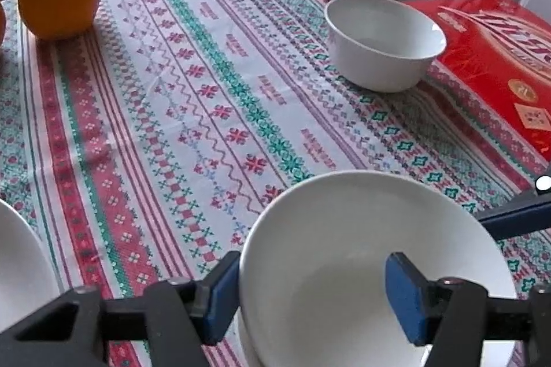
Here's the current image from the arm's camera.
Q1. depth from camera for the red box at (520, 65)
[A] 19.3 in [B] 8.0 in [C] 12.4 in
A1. A

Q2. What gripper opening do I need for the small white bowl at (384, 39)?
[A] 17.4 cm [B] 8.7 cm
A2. B

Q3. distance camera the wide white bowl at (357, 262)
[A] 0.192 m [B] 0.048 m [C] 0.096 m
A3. A

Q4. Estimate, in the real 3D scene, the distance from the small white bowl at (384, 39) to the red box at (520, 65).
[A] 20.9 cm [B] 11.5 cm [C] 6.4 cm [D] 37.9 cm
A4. A

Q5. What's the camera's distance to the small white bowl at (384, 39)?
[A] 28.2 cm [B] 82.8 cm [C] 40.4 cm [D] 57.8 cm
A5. C

